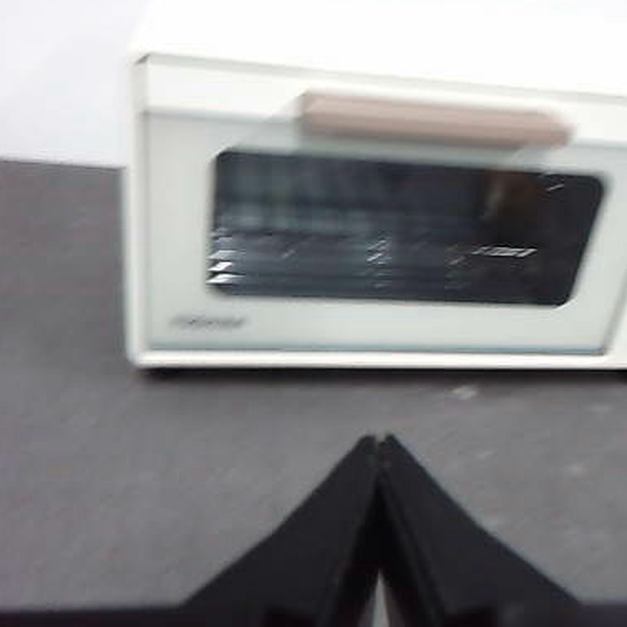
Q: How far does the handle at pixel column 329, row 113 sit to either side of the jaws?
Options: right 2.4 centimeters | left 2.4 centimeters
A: left 2.4 centimeters
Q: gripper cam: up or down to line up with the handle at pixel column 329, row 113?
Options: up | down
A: up
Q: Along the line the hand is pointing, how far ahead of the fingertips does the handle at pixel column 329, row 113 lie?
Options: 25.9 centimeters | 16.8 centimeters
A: 25.9 centimeters
